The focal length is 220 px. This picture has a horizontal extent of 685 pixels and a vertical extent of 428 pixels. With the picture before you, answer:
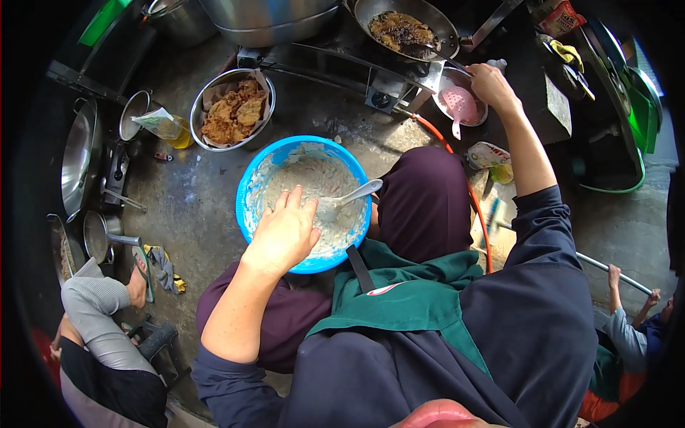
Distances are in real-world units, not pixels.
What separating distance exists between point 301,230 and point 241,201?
23.8 cm

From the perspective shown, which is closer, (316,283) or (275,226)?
(275,226)

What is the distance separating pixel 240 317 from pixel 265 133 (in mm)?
654

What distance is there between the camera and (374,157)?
2.350ft

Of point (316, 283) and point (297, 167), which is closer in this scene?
point (297, 167)

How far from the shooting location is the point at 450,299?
225 millimetres

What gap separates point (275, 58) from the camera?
63.7 cm

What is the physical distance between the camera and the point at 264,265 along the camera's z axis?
0.23 m

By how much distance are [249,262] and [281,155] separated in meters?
0.31

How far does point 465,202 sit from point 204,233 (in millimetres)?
802

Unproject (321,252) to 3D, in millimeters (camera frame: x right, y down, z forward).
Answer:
(-67, 78, 528)

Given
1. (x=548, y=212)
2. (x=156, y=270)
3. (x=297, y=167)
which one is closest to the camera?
(x=548, y=212)

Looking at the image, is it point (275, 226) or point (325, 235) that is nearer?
point (275, 226)

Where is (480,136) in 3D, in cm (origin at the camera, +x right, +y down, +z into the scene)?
(50.0, -31.9, 68.3)

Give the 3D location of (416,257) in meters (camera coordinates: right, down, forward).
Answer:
(0.117, 0.064, 0.363)

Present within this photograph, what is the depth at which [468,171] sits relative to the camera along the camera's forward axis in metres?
0.76

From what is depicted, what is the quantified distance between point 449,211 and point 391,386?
0.26 metres

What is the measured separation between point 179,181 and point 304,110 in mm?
554

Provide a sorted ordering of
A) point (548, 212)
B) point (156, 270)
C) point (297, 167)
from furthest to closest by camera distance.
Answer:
point (156, 270)
point (297, 167)
point (548, 212)

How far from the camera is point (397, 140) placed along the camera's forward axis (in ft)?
2.36

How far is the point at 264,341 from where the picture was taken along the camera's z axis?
28.5 cm

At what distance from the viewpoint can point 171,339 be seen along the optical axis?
2.087 feet

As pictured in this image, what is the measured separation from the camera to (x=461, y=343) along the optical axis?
0.520 ft
